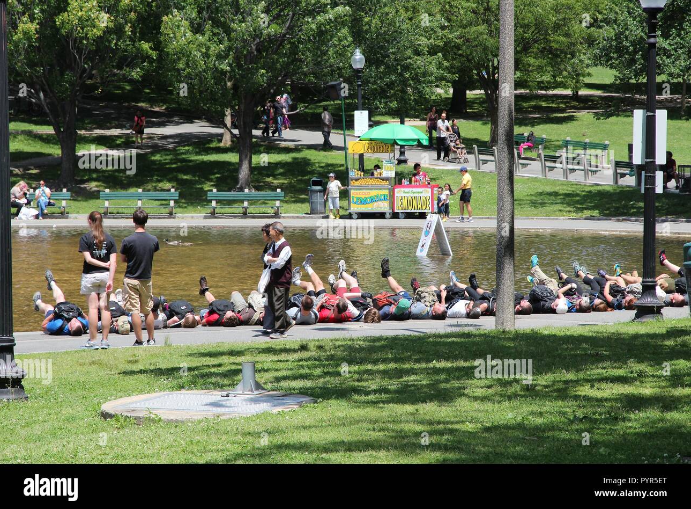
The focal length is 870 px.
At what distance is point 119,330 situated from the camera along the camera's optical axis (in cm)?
1292

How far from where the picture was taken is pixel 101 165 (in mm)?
37562

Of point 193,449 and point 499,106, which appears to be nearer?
point 193,449

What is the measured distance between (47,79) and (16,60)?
2324 millimetres

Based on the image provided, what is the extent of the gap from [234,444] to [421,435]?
4.45ft

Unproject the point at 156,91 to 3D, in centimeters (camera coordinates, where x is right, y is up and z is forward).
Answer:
(-1199, 1037, 5516)

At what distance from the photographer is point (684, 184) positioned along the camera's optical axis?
1158 inches

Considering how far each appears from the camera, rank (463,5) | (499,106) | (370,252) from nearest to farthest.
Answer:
1. (499,106)
2. (370,252)
3. (463,5)

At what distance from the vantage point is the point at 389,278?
14953 mm

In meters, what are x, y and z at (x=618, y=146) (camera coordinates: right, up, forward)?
(14.10, 5.55, 44.85)

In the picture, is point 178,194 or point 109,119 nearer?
point 178,194

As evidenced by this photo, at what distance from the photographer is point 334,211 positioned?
29704 mm

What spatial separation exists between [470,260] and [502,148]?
9.05 m

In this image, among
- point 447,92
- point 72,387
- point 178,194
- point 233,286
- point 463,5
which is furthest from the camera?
point 447,92

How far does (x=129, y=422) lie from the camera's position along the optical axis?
281 inches

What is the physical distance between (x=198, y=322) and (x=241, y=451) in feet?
24.8

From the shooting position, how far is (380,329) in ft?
42.5

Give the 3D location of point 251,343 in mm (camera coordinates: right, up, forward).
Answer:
(-1248, -1188, 11546)

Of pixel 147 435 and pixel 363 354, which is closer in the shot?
pixel 147 435

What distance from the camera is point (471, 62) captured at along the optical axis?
4595cm

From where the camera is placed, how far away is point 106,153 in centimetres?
3912

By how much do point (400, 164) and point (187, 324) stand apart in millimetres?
26044
